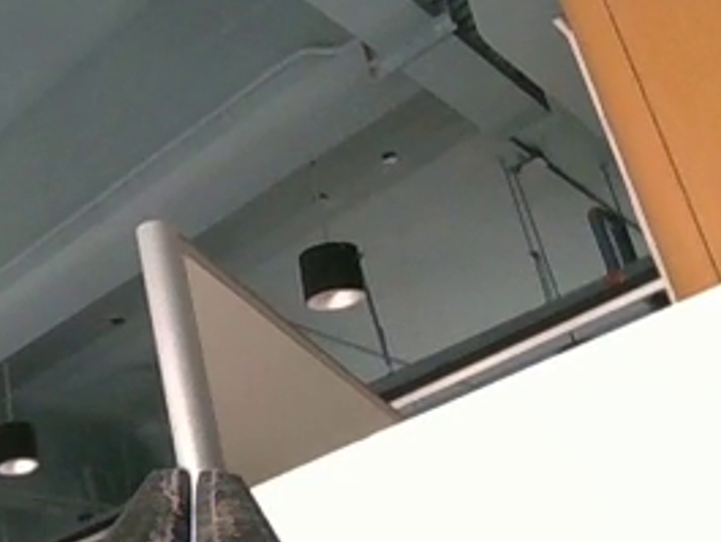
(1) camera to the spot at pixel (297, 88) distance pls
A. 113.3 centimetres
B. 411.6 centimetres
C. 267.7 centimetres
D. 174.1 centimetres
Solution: C.
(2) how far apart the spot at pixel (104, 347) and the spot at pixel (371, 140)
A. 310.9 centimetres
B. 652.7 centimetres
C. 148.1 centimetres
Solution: C.
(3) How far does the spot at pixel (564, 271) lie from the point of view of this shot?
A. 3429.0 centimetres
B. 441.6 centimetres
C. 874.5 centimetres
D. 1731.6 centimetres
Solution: B.
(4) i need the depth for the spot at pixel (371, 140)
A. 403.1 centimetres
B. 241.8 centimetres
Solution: A.
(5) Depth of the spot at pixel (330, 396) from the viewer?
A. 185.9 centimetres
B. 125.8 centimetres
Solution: B.
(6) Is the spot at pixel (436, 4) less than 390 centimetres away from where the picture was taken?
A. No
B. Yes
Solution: B.
